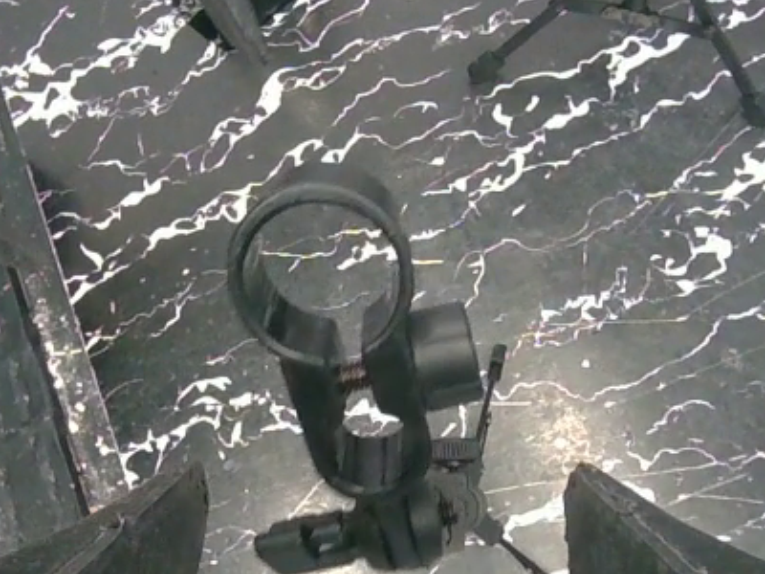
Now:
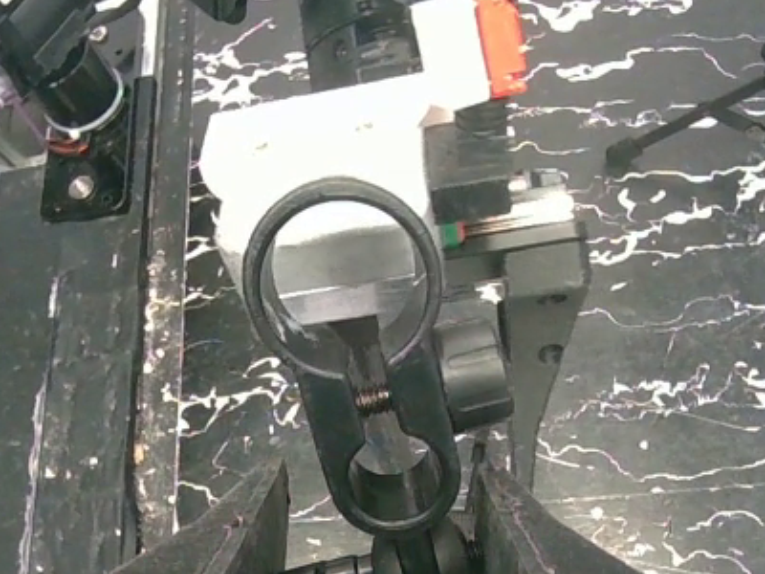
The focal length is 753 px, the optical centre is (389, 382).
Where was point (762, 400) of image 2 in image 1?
[684, 288]
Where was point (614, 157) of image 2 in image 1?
[478, 73]
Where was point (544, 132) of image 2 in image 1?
[398, 64]
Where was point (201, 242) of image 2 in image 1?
[81, 280]
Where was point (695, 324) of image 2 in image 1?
[602, 228]
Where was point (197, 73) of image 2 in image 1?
[8, 91]
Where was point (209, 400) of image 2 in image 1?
[149, 444]
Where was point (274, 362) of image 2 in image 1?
[202, 386]
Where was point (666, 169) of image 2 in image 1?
[532, 72]
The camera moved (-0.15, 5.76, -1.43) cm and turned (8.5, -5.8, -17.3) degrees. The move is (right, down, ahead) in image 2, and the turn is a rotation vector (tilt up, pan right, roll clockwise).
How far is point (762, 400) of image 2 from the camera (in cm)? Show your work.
In image 1: (684, 288)
Lens distortion: small
Corrected for the turn = (684, 288) rotated by (-8.5, 5.8, 17.3) degrees = (774, 505)
Shift in y = 505 − 400 = 105 px
Pixels from centre = 505 − 382 = 123 px
Depth = (focal length × move down − pixels from centre × move ahead) / shift = (753 × 5.76 − 123 × (-1.43)) / 105 = (4337.28 − (-175.89)) / 105 = 4513.17 / 105 = 43.0 cm
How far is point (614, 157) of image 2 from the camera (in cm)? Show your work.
In image 1: (478, 73)
Lens distortion: small
Corrected for the turn = (478, 73) rotated by (-8.5, 5.8, 17.3) degrees = (620, 240)
Shift in y = 240 − 157 = 83 px
Pixels from centre = 240 − 382 = -142 px
Depth = (focal length × move down − pixels from centre × move ahead) / shift = (753 × 5.76 − (-142) × (-1.43)) / 83 = (4337.28 − 203.06) / 83 = 4134.22 / 83 = 49.8 cm
